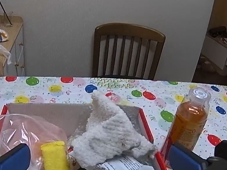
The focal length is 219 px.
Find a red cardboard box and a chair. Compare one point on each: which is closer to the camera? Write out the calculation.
Red cardboard box: pixel (164, 169), depth ≈ 32.1 cm
Chair: pixel (128, 51), depth ≈ 141.9 cm
Comparison: 32.1 < 141.9
Closer to the camera: red cardboard box
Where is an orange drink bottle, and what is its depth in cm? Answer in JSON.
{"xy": [188, 123], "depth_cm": 38.5}
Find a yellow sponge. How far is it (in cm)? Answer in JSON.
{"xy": [56, 169], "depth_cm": 34.0}
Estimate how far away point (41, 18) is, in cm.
120.3
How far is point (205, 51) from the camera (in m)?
3.074
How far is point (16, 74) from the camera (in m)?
0.994
